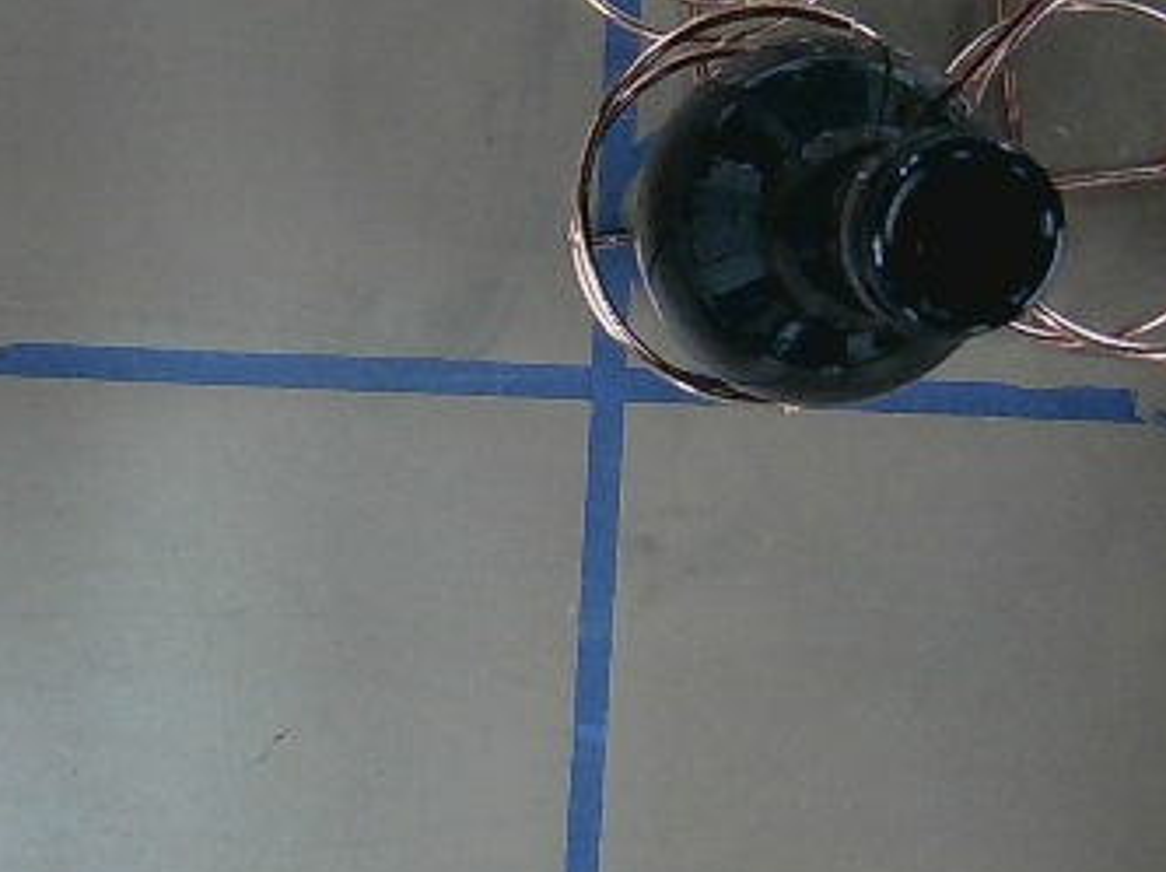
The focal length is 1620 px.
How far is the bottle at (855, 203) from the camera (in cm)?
30.0
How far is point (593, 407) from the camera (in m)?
0.471
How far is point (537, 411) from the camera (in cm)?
47.1
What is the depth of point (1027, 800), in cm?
48.1
